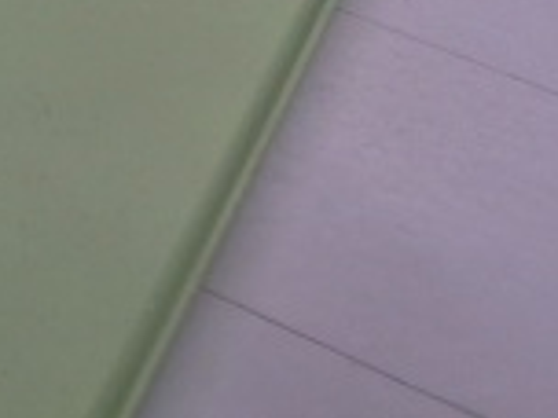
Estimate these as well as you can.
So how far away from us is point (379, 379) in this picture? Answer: ~189 millimetres
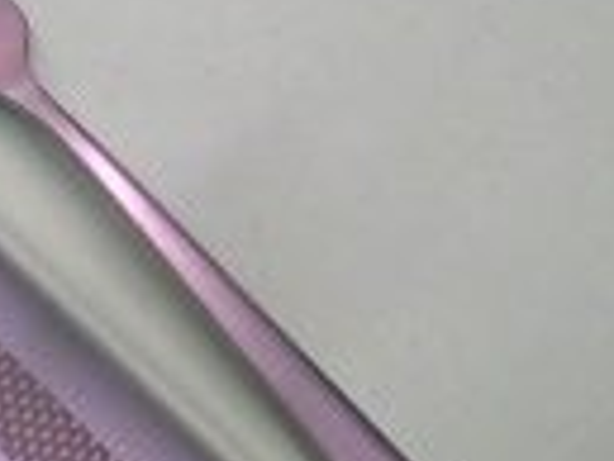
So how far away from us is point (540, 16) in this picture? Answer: ~207 millimetres
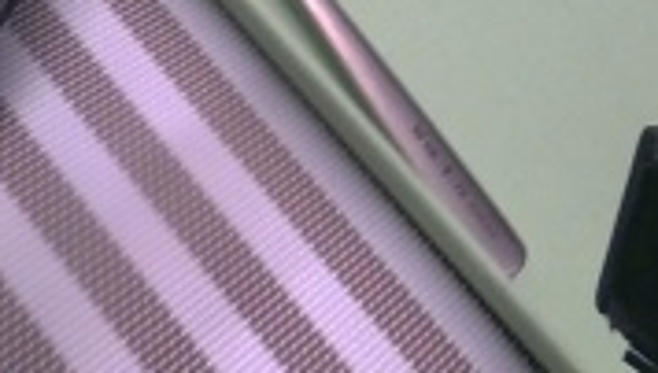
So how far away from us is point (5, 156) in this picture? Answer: ~152 millimetres
